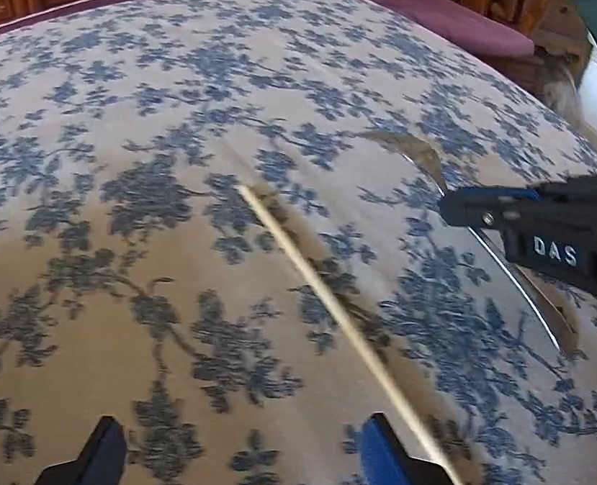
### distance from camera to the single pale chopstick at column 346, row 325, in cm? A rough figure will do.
About 19 centimeters

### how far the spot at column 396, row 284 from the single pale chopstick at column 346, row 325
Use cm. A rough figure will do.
About 4 centimeters

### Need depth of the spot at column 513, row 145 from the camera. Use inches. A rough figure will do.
About 13 inches

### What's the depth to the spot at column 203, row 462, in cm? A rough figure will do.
About 14 centimeters

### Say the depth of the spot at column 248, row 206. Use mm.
About 239 millimeters

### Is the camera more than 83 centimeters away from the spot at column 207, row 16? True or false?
False

